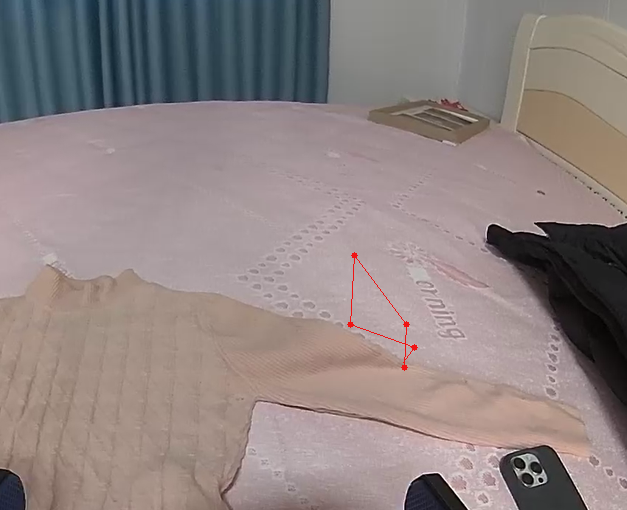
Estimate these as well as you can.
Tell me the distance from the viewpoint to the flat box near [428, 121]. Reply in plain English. Its depth is about 142.9 centimeters.
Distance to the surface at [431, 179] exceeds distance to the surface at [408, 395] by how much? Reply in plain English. The surface at [431, 179] sits 58.1 centimeters further back.
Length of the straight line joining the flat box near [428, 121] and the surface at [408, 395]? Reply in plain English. Around 120.1 centimeters, point to point.
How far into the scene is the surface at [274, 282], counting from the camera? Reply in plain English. Its depth is about 56.9 centimeters.
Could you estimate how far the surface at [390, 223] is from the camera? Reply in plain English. Estimated at 76.6 centimeters.
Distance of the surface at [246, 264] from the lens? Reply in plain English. It's roughly 59.7 centimeters from the lens.
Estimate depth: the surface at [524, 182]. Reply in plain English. About 112.8 centimeters.
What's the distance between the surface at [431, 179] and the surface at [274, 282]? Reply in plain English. Roughly 57.1 centimeters in a straight line.
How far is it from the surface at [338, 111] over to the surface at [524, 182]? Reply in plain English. Around 66.9 centimeters.
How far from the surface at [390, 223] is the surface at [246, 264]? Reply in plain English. About 28.4 centimeters, straight-line.
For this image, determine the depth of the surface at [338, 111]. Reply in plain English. Depth: 151.4 centimeters.
